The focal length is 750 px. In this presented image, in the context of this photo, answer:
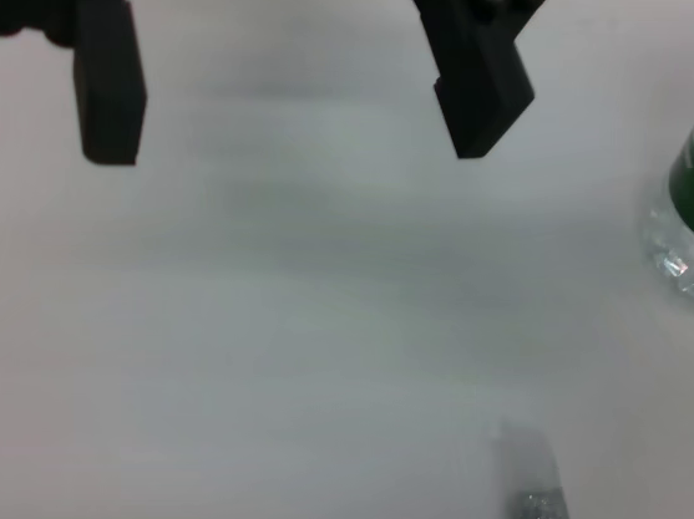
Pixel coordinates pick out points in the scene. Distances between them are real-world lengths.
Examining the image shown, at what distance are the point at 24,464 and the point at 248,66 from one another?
0.580 feet

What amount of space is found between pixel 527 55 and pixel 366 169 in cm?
10.1

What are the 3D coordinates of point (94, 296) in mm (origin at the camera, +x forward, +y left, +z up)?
(239, 79, -12)

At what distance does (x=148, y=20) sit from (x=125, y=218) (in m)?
0.110

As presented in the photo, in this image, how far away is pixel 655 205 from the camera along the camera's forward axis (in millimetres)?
257

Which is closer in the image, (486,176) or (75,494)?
(75,494)

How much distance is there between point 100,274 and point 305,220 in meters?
0.069

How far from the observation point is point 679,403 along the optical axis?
22.7 centimetres

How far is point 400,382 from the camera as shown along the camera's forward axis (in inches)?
8.90

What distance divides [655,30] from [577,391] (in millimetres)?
197

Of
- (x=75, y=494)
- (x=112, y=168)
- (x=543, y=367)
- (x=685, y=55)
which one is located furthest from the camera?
(x=685, y=55)

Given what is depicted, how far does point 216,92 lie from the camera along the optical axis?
30.1cm

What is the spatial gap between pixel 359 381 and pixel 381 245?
5.3cm

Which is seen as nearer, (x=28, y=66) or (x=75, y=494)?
(x=75, y=494)

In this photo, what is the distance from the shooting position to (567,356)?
23.5 cm

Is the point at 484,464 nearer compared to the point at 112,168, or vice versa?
the point at 484,464

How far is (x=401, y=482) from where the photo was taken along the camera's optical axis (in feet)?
0.680

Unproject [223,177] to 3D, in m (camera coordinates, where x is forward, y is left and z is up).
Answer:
(0.274, 0.044, 0.030)

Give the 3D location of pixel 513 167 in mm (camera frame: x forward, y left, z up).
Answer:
(285, -63, 35)

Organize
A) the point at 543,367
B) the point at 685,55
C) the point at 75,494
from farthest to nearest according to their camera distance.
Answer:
the point at 685,55 > the point at 543,367 > the point at 75,494

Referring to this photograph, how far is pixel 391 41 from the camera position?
12.89 inches

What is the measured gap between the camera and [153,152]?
27.9cm

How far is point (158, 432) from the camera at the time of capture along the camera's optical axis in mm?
212
